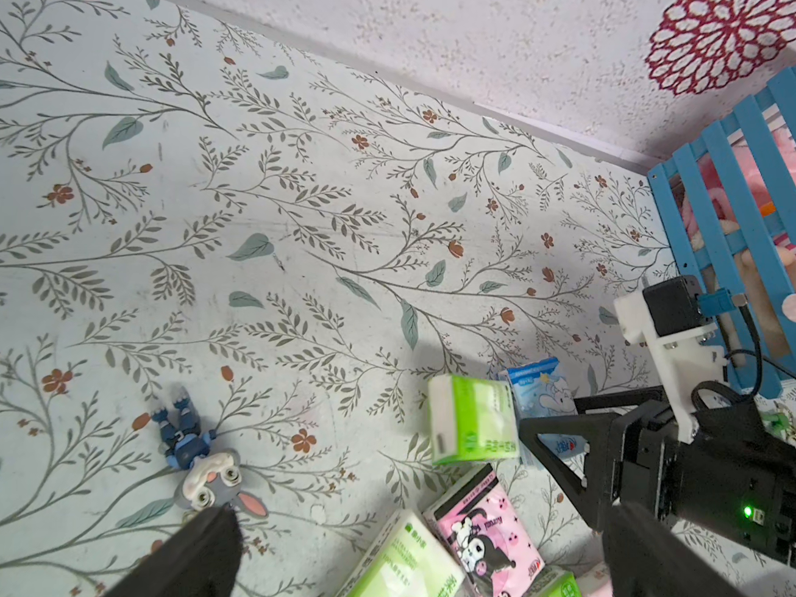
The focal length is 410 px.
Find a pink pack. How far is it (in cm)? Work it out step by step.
Location: (471, 516)
Edges: (459, 562), (524, 526)
Size in the image = √((524 − 459)² + (562 − 526)²) = 74 px
Physical size ≈ 5.2 cm
Depth = focal length × physical size / size in the image = 410 × 5.2 / 74 = 28.8 cm
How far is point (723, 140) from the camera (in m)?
0.483
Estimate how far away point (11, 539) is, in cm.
20.1
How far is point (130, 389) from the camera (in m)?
0.244
